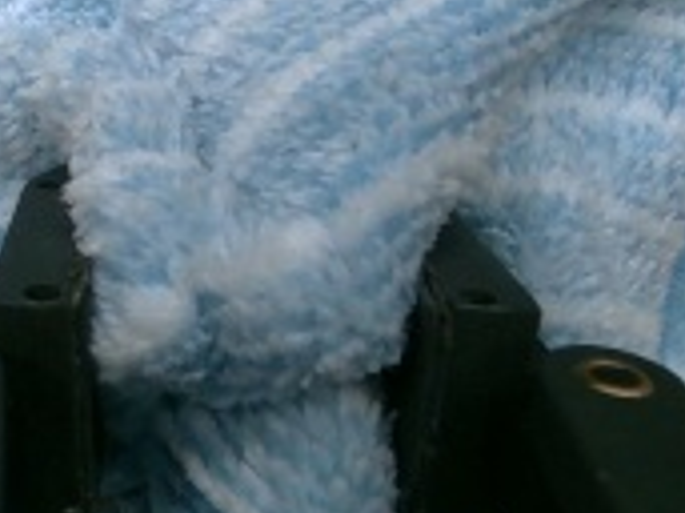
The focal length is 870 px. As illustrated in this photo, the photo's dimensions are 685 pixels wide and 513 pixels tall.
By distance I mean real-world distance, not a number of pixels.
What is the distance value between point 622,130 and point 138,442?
0.062 meters

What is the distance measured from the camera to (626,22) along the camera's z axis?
104 mm

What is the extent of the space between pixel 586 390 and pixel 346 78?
0.036 m

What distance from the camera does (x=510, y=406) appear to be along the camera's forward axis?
0.081 metres

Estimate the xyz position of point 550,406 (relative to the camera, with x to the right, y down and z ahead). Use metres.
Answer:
(0.015, 0.011, 0.073)

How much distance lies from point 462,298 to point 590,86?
0.120 ft

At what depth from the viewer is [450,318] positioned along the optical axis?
0.078m

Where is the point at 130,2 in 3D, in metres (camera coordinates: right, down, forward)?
(-0.024, -0.029, 0.097)

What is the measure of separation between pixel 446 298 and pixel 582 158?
0.032 metres

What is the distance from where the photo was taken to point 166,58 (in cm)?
9.2

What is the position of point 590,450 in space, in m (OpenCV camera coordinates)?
(0.017, 0.013, 0.066)

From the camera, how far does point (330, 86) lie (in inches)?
3.44

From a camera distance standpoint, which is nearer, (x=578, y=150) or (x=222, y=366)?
(x=222, y=366)

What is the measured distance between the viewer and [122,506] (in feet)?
0.294

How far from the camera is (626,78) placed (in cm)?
10.4

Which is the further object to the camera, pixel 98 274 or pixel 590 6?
pixel 590 6

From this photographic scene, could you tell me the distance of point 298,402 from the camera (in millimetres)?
85

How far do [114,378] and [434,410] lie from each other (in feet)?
0.094

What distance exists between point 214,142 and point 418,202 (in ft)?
0.068

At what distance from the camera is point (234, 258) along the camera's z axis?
80mm
